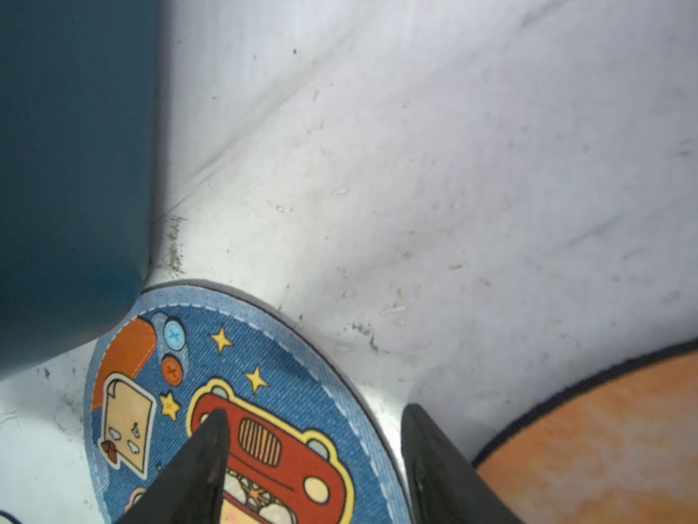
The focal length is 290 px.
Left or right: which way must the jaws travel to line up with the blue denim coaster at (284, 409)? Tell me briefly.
Horizontally, the blue denim coaster at (284, 409) is offset from the gripper to the left.

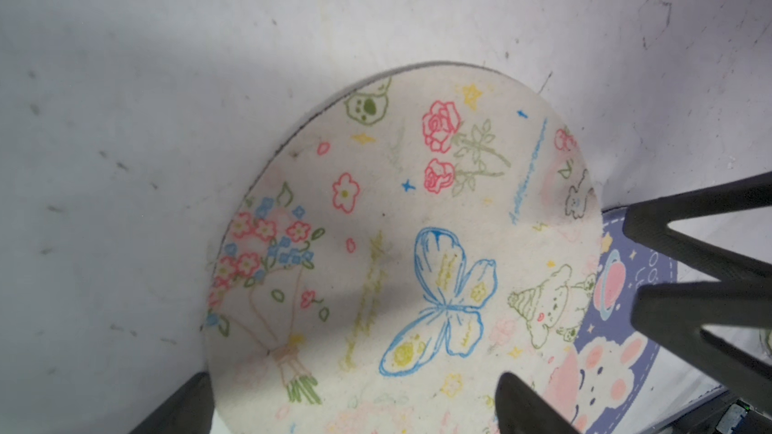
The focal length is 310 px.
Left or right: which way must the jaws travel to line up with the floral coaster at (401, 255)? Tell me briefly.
Horizontally, the floral coaster at (401, 255) is offset from the gripper to the right.

